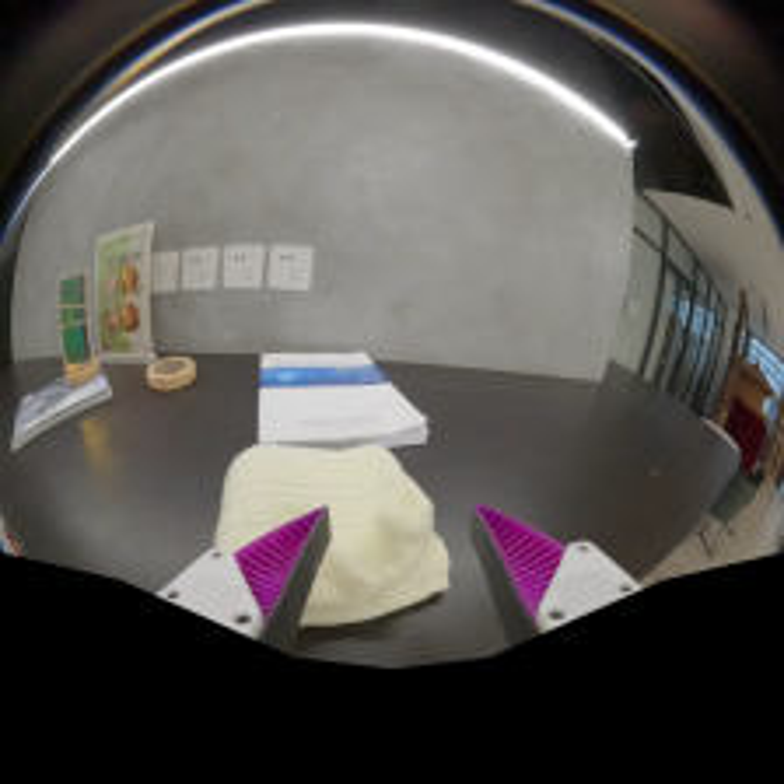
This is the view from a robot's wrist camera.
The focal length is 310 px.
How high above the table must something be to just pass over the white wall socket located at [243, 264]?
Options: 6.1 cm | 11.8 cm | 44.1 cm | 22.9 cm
22.9 cm
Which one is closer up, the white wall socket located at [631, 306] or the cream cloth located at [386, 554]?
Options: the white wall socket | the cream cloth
the cream cloth
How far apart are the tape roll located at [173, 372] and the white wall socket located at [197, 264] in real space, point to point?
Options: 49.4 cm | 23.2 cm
23.2 cm
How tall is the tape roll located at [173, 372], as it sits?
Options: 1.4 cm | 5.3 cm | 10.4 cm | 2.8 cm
2.8 cm
